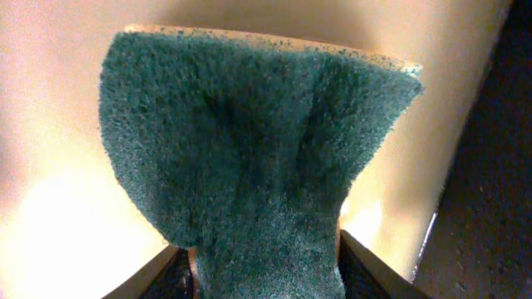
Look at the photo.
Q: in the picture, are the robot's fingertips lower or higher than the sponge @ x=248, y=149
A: In the picture, the robot's fingertips appear lower than the sponge @ x=248, y=149.
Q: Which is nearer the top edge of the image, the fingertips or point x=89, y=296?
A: The fingertips are closer to the top edge than point x=89, y=296.
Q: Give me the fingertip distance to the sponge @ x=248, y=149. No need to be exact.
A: 5 cm from the fingertips.
